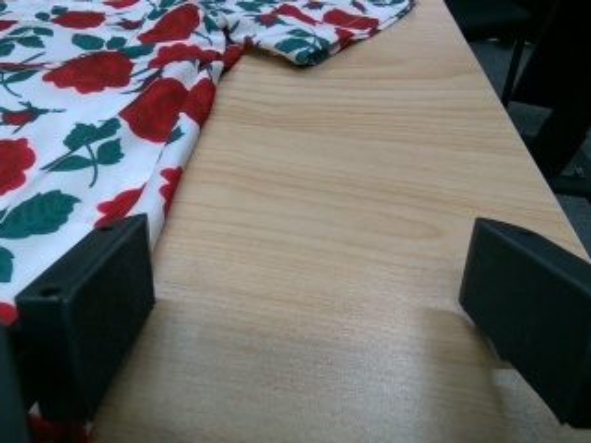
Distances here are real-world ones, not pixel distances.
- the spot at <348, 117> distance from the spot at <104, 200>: 10 cm
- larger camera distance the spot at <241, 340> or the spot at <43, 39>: the spot at <43, 39>
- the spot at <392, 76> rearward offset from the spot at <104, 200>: 8 cm
